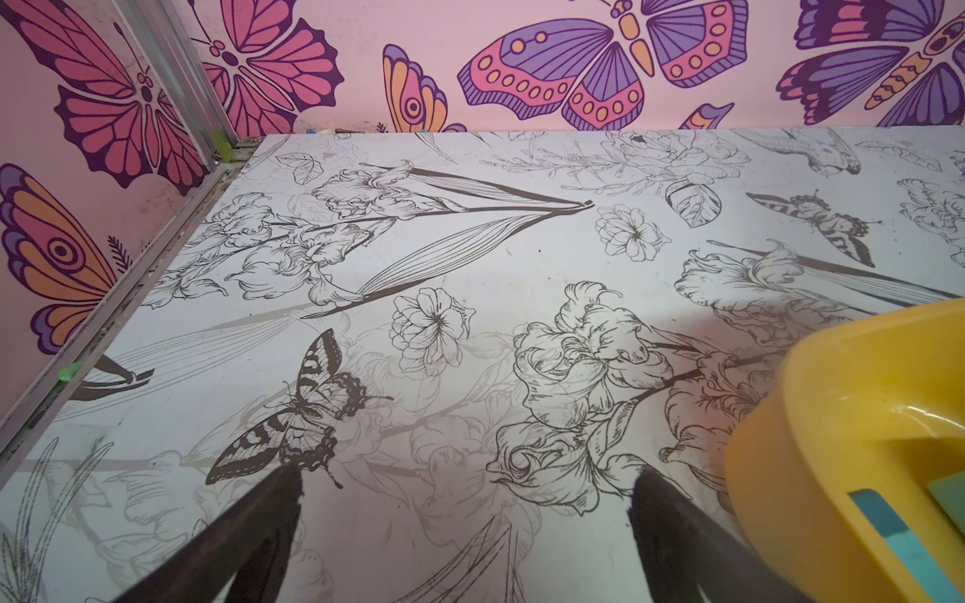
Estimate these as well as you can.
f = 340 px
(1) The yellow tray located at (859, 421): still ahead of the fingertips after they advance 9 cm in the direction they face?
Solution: No.
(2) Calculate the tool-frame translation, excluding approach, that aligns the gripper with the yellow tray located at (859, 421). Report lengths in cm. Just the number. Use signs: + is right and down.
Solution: 19.7, 4.2
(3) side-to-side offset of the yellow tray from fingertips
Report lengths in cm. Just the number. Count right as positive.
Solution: 19.7
